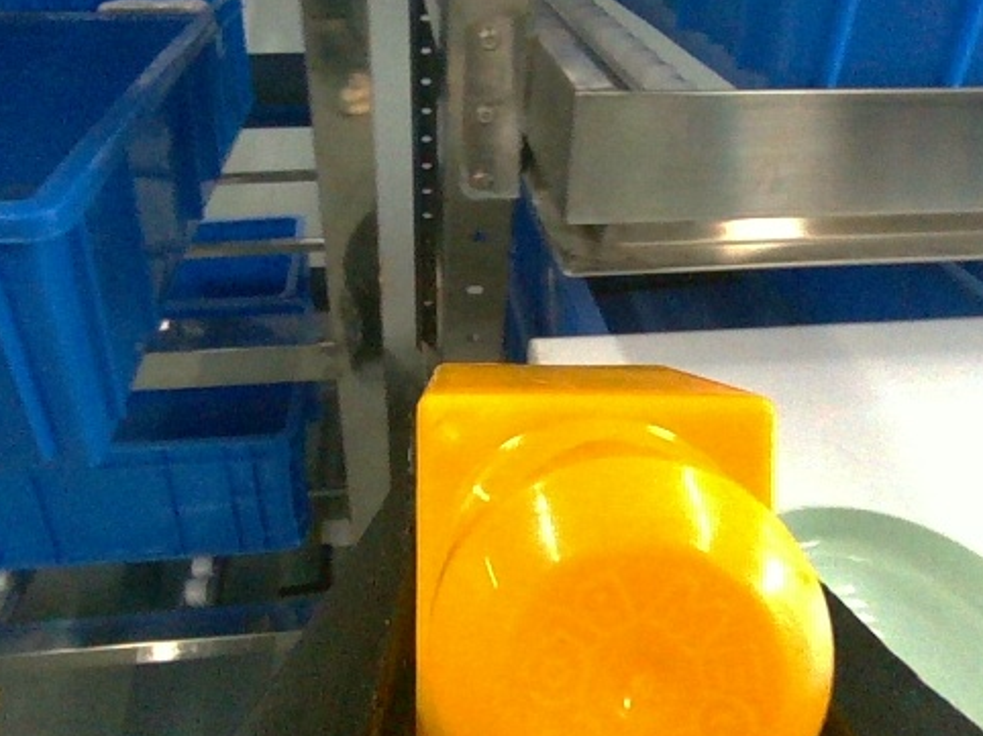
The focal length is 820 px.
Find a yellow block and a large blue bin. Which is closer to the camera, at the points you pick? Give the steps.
Yellow block: pixel (627, 637), depth: about 6.3 cm
Large blue bin: pixel (204, 469), depth: about 86.1 cm
Comparison: 6.3 < 86.1
Answer: yellow block
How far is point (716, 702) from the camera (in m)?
0.06
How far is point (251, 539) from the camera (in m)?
0.92
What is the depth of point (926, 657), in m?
0.36
